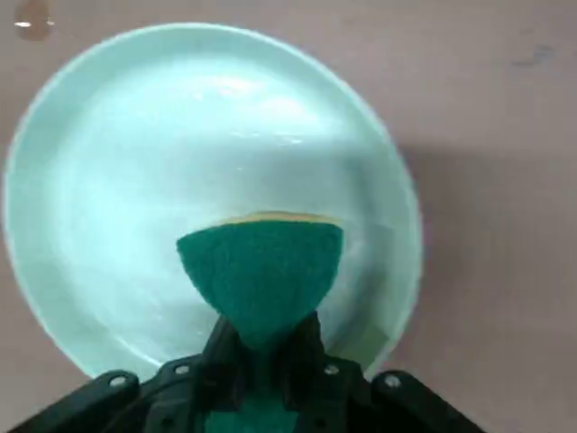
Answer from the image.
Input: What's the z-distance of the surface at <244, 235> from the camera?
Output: approximately 126 mm
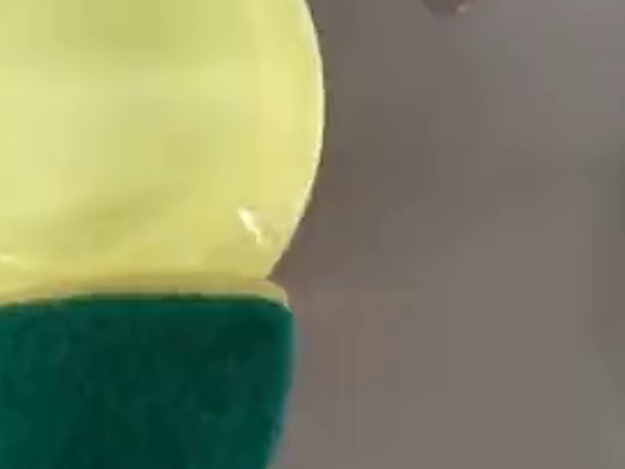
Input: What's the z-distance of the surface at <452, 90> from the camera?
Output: approximately 229 mm
